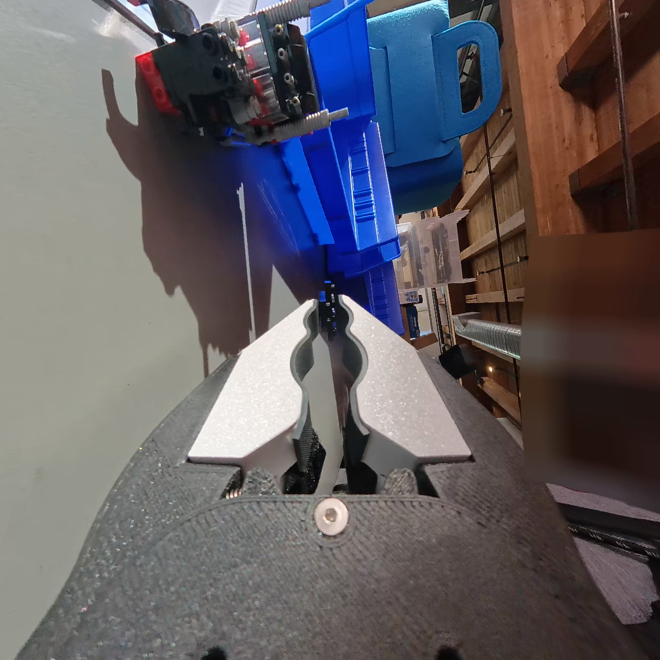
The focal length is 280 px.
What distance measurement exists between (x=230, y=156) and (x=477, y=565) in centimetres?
19.8

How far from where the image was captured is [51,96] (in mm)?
70

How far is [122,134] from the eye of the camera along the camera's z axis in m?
0.089

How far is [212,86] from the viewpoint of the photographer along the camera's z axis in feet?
0.331

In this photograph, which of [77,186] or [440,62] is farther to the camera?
[440,62]

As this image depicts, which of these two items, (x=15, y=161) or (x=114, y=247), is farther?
(x=114, y=247)

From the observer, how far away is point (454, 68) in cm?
50.5

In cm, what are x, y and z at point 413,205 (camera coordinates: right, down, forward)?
(20.6, -30.8, 68.3)

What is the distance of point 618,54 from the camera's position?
2.074 metres

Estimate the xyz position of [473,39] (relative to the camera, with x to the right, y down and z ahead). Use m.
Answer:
(0.252, -0.509, 0.485)

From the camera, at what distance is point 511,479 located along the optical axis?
6.0 centimetres

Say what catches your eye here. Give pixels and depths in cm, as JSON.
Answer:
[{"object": "part-built lego model", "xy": [228, 71], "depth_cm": 10.0}, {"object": "blue foam block", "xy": [418, 125], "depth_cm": 52.7}, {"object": "white table", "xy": [71, 250], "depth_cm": 7.0}]

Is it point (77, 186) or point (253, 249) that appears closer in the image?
point (77, 186)

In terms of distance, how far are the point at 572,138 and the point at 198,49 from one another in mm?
4583

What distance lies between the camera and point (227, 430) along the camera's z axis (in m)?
0.070

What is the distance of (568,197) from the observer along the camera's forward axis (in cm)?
317.2

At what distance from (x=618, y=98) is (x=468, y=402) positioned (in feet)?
11.334

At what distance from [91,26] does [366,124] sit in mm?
455
